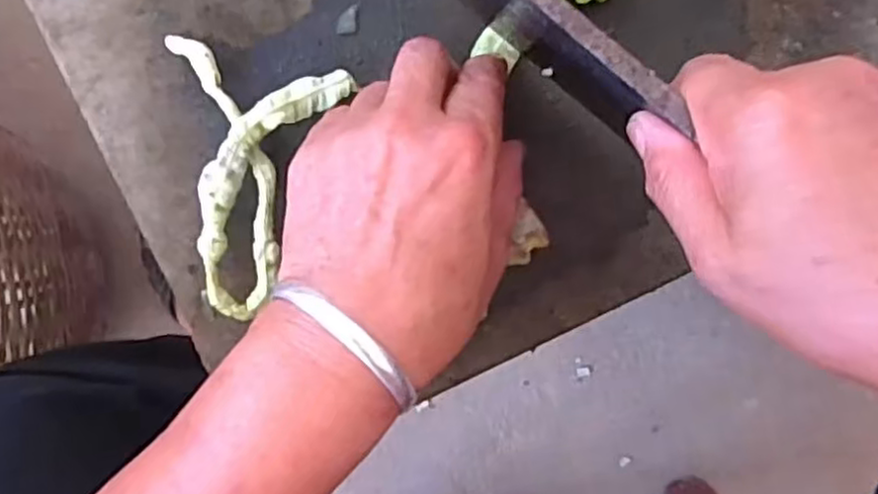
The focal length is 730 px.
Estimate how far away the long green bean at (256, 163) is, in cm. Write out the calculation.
Endpoints: (211, 50), (213, 310)
Physical span ≈ 11.6 cm
Apparent span = √((213 - 211)² + (310 - 50)²) = 260 px
Depth = focal length × physical span / apparent span = 730 × 11.6 / 260 = 32.6 cm
